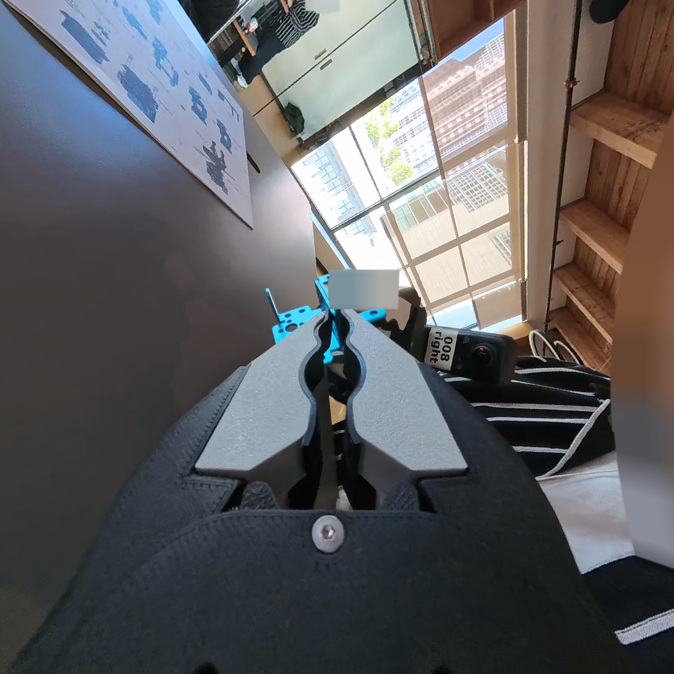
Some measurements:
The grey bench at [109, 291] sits 15.4 cm from the camera.
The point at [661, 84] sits 224.8 cm from the camera.
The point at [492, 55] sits 265.5 cm from the camera.
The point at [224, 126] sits 37.7 cm from the camera.
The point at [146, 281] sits 17.6 cm from the camera.
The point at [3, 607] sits 8.6 cm from the camera.
